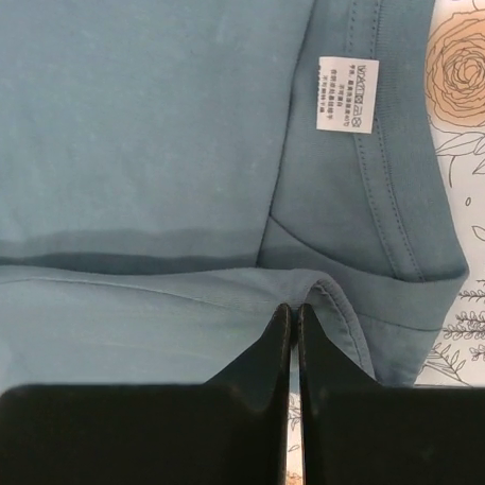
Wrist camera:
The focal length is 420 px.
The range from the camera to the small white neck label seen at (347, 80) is 0.152 m.
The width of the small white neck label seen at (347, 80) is 0.021 m.
